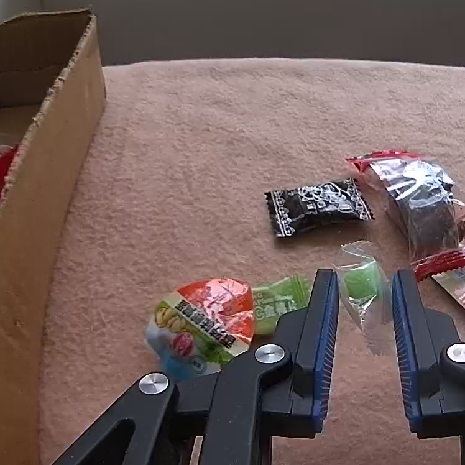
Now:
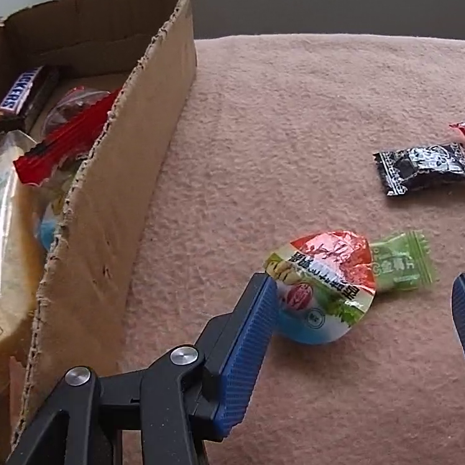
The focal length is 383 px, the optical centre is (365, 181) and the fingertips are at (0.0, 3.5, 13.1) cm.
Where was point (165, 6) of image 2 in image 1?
[74, 40]
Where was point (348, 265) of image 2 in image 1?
[228, 313]
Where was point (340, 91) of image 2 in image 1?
[239, 124]
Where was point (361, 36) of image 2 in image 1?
[270, 60]
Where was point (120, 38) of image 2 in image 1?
[35, 69]
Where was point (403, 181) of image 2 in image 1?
[291, 222]
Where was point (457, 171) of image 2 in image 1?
[346, 210]
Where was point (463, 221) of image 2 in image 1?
[351, 261]
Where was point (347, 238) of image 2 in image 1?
[230, 285]
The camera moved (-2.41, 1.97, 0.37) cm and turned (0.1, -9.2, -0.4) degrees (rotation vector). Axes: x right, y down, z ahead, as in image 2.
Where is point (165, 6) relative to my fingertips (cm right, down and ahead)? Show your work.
Same point in image 1: (74, 40)
Lens distortion: too large to triangulate
Depth by eye ≈ 19.1 cm
Right of the camera ≈ -12.1 cm
Down from the camera ≈ -10.6 cm
From the fingertips = (right, down, depth) − fingertips = (-12.1, -10.6, 19.1) − (0.0, 3.5, 13.1) = (-12.1, -14.1, 6.0) cm
Between the fingers? no
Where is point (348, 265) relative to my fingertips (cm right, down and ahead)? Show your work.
Same point in image 1: (228, 313)
Lens distortion: too large to triangulate
Depth by eye ≈ 13.3 cm
Right of the camera = (x − centre x) × depth / focal length = (348 − 365) × 13.3 / 383 = -0.6 cm
Down from the camera = (y − centre y) × depth / focal length = (265 − 181) × 13.3 / 383 = 2.9 cm
From the fingertips = (right, down, depth) − fingertips = (-0.6, 2.9, 13.3) − (0.0, 3.5, 13.1) = (-0.6, -0.6, 0.2) cm
Between the fingers? yes
